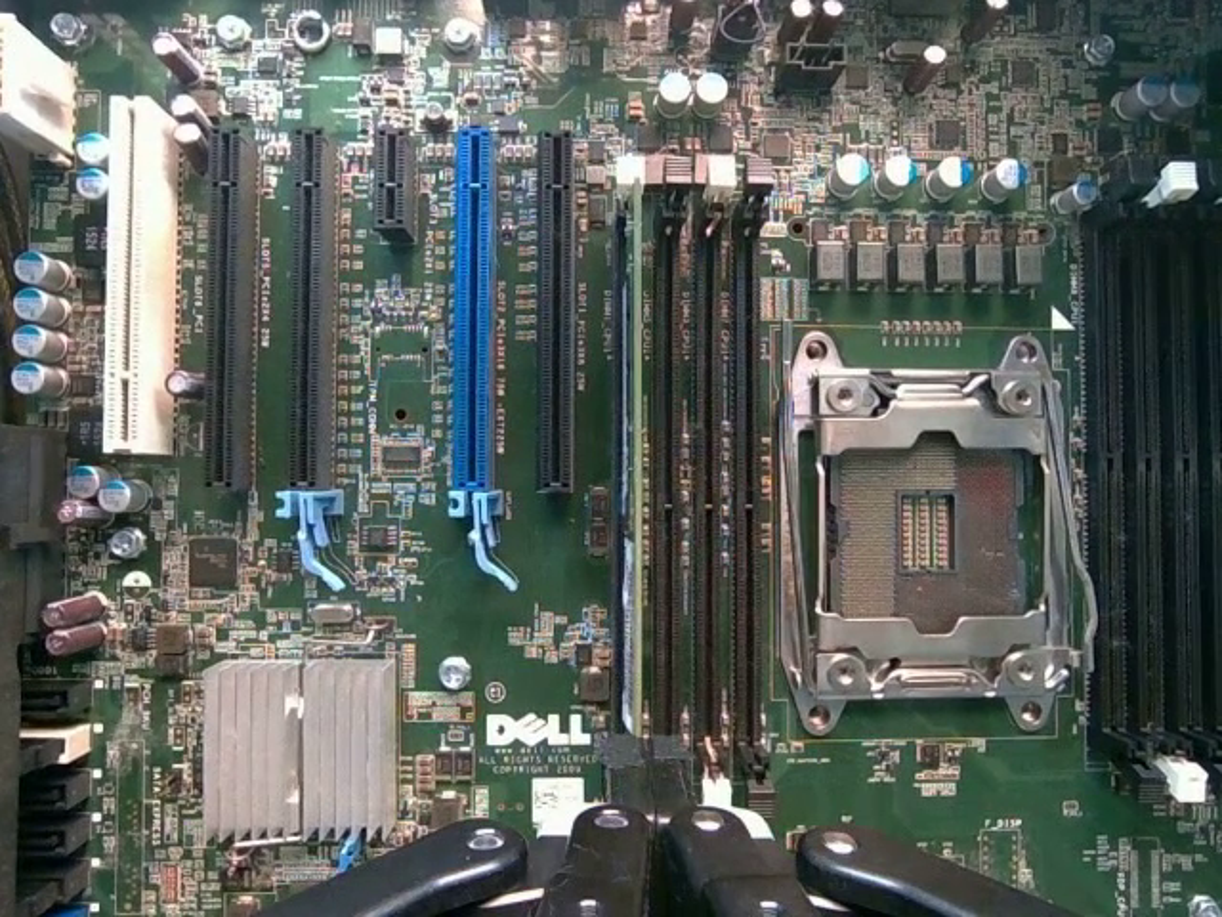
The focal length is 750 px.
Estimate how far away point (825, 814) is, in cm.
19.3
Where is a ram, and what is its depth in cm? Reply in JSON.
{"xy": [623, 440], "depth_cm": 19.0}
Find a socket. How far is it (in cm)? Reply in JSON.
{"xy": [932, 511], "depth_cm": 19.4}
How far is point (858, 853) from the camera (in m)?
0.08
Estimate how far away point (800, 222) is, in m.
0.20
